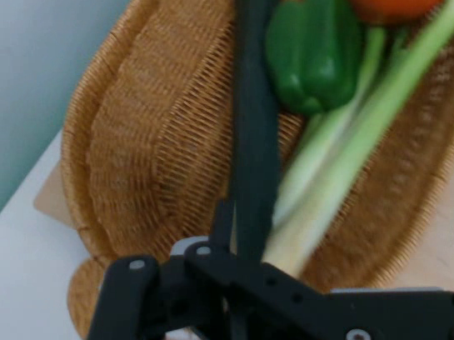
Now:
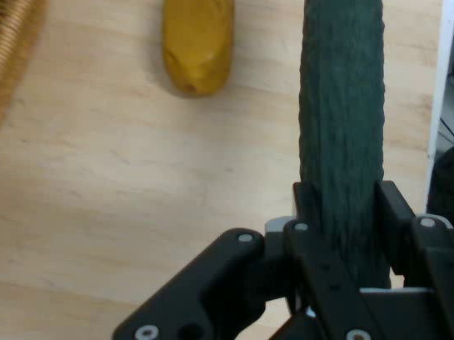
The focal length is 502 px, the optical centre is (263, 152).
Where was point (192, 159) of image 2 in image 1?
out of view
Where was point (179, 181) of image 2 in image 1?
out of view
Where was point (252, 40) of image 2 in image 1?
out of view
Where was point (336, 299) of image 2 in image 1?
on the gripper
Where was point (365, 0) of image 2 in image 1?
out of view
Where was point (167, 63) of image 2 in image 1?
out of view
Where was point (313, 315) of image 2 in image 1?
on the gripper
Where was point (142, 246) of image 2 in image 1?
out of view
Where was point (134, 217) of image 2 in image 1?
out of view
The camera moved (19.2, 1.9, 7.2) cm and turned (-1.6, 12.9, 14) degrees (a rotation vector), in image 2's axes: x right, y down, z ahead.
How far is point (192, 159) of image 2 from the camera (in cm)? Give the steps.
In image 1: out of view, so can't triangulate
Estimated depth ~ 36.6 cm
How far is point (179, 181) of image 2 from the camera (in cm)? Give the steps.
In image 1: out of view, so can't triangulate
Estimated depth ~ 36.0 cm
